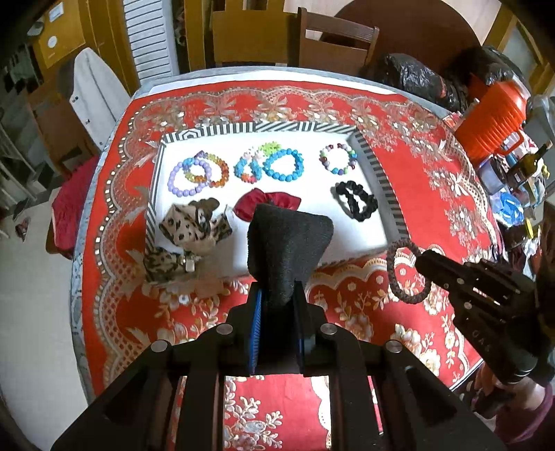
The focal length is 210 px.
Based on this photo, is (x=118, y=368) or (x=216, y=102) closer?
(x=118, y=368)

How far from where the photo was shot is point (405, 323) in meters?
0.24

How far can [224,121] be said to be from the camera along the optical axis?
13.89 inches

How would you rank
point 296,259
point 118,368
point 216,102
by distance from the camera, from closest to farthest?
point 296,259, point 118,368, point 216,102

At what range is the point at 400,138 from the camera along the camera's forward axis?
40.6 cm

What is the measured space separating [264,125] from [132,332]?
0.35 m

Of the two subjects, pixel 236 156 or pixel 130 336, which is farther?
pixel 236 156

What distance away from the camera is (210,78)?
426 millimetres

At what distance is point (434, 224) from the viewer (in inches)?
12.38

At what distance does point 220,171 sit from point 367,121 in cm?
34.4

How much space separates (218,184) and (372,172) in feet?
0.78

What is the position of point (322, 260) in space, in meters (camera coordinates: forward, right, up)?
(0.260, 0.055, -0.044)

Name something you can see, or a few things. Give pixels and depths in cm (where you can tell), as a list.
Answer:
- brown braided hair tie (396, 274)
- orange ribbed container (493, 118)
- black scrunchie (357, 201): 27.9 cm
- dark bottle (528, 159)
- red bow (243, 208): 26.6 cm

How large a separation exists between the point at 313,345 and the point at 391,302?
0.765ft

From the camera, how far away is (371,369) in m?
0.06

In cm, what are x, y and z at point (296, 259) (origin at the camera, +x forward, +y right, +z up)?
(12.3, 1.1, -2.0)

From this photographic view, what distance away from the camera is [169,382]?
0.169ft

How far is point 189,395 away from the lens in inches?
1.65
